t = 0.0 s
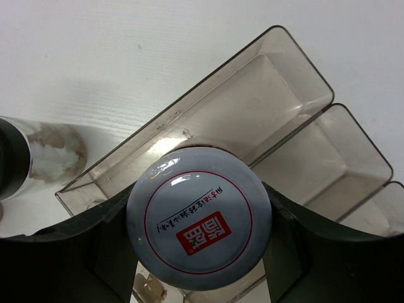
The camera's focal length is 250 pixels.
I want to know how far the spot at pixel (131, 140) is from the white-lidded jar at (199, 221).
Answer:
0.173 metres
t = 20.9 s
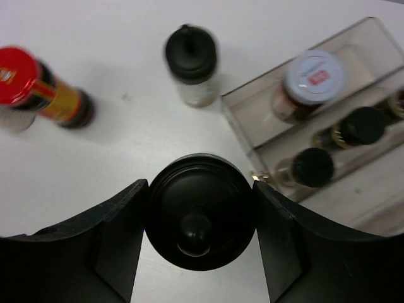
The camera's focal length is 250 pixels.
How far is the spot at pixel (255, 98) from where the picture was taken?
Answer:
0.372 metres
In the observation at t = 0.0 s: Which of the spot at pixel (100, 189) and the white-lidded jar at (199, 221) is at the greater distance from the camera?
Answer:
The spot at pixel (100, 189)
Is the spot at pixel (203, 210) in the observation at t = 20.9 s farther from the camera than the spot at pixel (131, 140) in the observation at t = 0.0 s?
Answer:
Nope
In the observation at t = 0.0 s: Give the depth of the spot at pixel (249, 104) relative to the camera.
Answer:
0.259 metres
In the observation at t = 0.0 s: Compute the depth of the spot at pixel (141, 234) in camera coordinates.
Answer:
0.101 metres
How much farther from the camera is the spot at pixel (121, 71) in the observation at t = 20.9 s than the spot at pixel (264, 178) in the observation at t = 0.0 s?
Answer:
0.134 metres
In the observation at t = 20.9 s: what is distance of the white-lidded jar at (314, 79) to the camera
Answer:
0.271 metres
